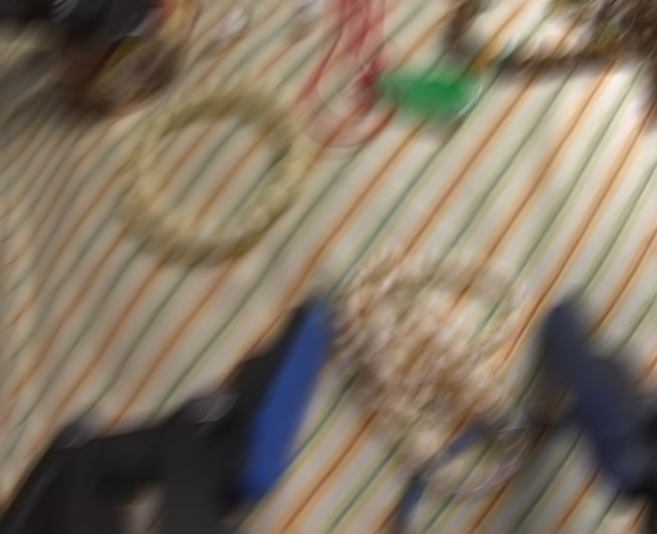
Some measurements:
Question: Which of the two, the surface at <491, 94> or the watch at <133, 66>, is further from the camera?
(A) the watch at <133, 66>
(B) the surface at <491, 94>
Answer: (A) the watch at <133, 66>

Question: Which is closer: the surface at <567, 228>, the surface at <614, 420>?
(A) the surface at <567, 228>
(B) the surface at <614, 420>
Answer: (B) the surface at <614, 420>

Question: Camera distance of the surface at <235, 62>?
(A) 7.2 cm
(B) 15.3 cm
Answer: (B) 15.3 cm

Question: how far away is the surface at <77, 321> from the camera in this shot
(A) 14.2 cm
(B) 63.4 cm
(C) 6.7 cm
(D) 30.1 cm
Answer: (A) 14.2 cm

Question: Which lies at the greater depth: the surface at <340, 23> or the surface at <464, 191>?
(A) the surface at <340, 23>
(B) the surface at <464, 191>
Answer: (A) the surface at <340, 23>

